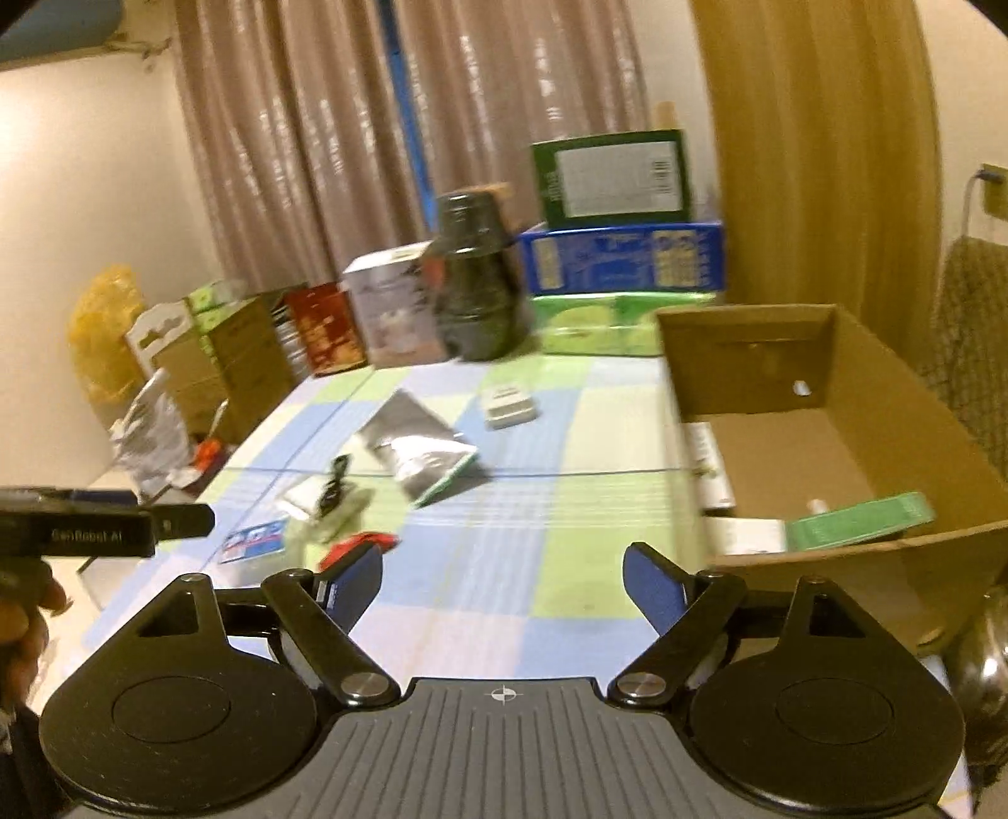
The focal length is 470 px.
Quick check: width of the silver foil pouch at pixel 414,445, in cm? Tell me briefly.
I'd say 7.9 cm.
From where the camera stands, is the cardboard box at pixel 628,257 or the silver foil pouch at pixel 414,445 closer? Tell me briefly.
That's the silver foil pouch.
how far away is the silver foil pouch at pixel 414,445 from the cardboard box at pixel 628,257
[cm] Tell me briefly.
They're about 35.9 cm apart.
